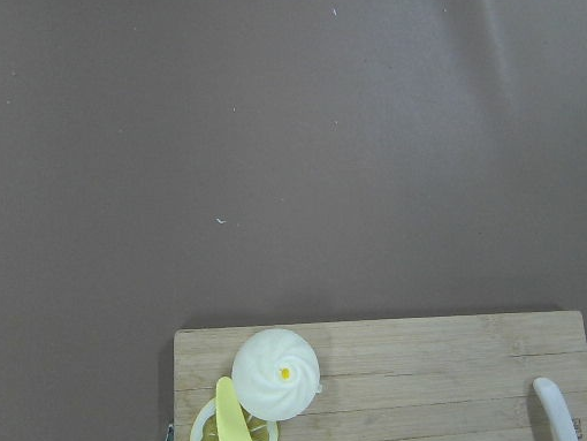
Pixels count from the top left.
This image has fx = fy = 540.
Q: does the camera sit more than 56 cm from the spot at pixel (8,284)
Answer yes or no.
A: No.
Q: How far away does the spot at pixel (477,388) sit from the point where this was shot?
A: 40.6 cm.
Q: How far is the spot at pixel (458,5) from where the picture was taken?
A: 51.2 cm.
Q: Give me the range from the camera to the spot at pixel (63,172).
A: 39.8 cm.
